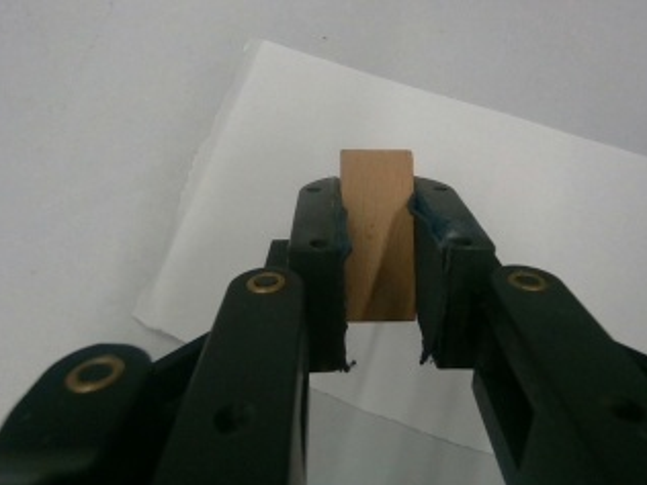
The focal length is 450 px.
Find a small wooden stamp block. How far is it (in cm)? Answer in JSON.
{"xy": [377, 234], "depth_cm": 9.8}
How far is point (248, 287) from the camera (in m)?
0.075
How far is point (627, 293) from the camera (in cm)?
13.3
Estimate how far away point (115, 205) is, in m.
0.145
